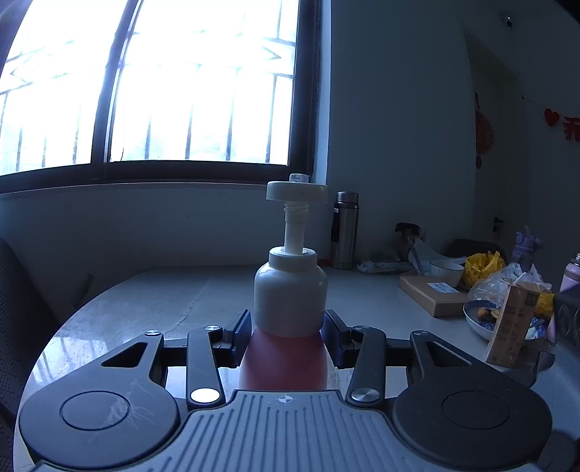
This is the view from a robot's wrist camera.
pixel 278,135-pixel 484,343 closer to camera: pixel 484,343
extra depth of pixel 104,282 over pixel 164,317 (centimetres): 27.5
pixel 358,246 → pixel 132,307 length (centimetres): 79.7
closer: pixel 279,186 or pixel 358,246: pixel 279,186
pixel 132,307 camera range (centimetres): 50.8
